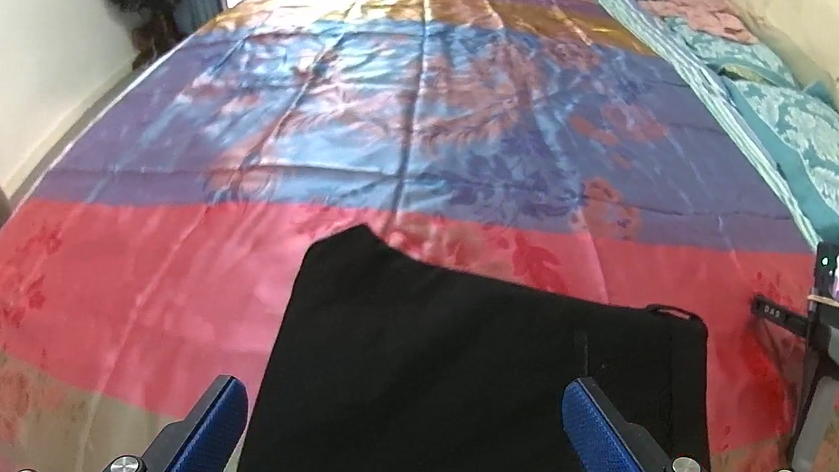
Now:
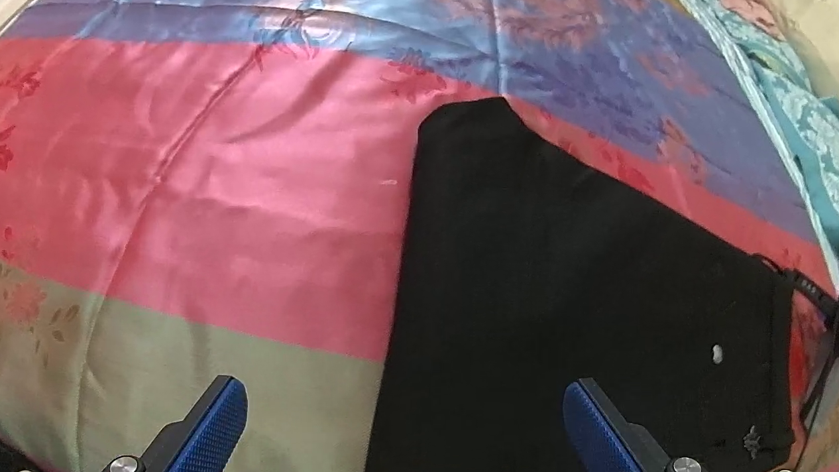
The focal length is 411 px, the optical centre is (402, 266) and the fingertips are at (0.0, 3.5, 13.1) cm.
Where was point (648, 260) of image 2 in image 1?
[483, 345]
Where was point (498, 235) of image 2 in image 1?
[334, 344]
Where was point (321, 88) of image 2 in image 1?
[246, 238]
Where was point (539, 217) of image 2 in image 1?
[374, 325]
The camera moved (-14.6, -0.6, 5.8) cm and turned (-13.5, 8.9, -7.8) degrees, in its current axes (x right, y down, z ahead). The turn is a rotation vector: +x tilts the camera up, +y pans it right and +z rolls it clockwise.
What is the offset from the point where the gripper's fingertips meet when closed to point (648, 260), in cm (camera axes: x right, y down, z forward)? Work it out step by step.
Same point in image 1: (483, 345)
Lens distortion: too large to triangulate
Depth by eye ≈ 22.1 cm
Right of the camera ≈ 15.2 cm
Down from the camera ≈ -0.3 cm
From the fingertips = (right, down, depth) - fingertips = (15.2, -0.3, 22.1) - (0.0, 3.5, 13.1) = (15.2, -3.8, 9.0) cm
Between the fingers? no
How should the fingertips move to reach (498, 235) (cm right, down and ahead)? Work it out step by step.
Same point in image 1: (334, 344)
Lens distortion: small
Without the rotation = (334, 344) rotated by (13.5, -8.9, 7.8) degrees = (264, 233)
Disparity in x = 264 - 498 = -234 px
Pixels from centre = 264 - 402 = -138 px
Depth = (focal length × move right - pixels from centre × move ahead) / disparity = (411 × (-14.6) - (-138) × 5.8) / (-234) = (-6000.6 - (-800.4)) / (-234) = -5200.2 / (-234) = 22.2 cm
Right of the camera = (x - centre x) × depth / focal length = (498 - 402) × 22.2 / 411 = 5.2 cm
Down from the camera = (y - centre y) × depth / focal length = (235 - 266) × 22.2 / 411 = -1.7 cm
From the fingertips = (right, down, depth) - fingertips = (5.2, -1.7, 22.2) - (0.0, 3.5, 13.1) = (5.2, -5.2, 9.1) cm
Between the fingers? no
